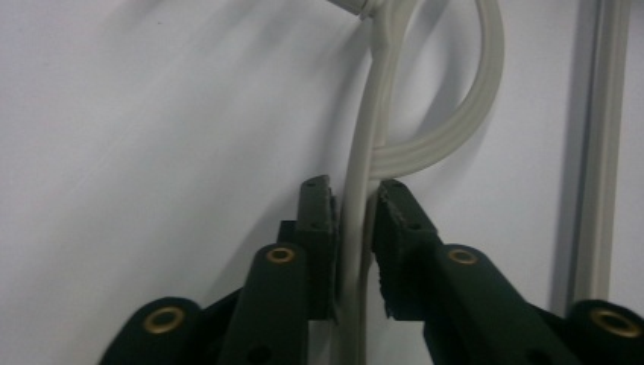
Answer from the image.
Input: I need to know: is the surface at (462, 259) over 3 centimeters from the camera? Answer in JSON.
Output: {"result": true}
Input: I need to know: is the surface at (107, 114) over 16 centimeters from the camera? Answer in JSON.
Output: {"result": false}
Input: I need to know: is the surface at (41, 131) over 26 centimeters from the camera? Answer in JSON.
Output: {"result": false}
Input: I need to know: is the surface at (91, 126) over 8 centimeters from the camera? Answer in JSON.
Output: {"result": true}
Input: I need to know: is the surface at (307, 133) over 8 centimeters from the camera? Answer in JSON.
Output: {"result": true}
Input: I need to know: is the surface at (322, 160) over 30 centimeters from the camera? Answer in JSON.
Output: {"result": false}
